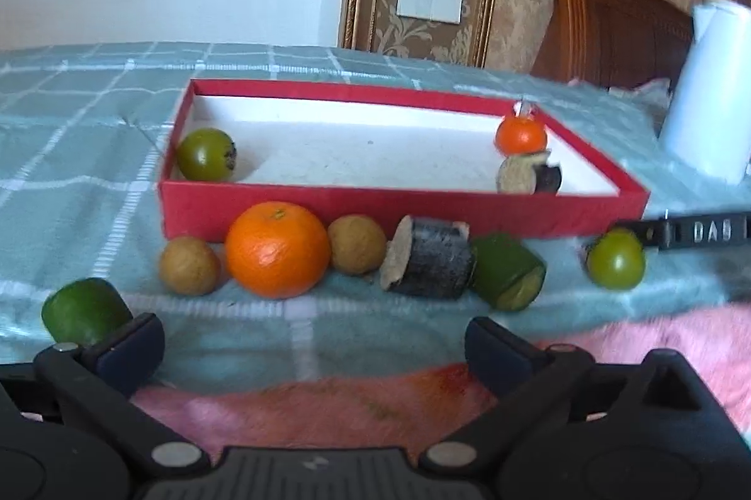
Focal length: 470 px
Seen from in front of a backlit sign showing this photo, does the green tomato seen at <615, 260> appear to the left or right of the brownish fruit seen at <357, 235>?
Options: left | right
right
After the wrist spins the camera half a turn around its viewing axis, where would the brownish fruit seen at <357, 235> be relative to the green tomato seen at <615, 260>: left or right?
Options: right | left
right
